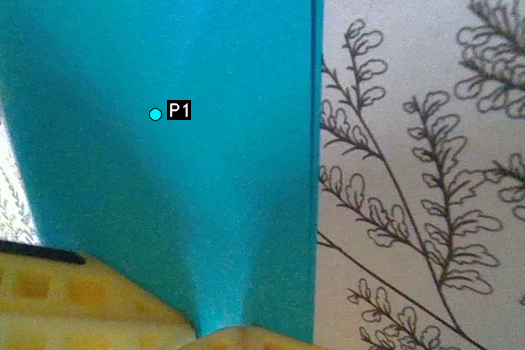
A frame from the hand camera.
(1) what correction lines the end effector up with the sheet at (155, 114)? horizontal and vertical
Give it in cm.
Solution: 2.0 cm to the left and 4.8 cm up
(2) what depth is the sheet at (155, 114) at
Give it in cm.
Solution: about 9.0 cm
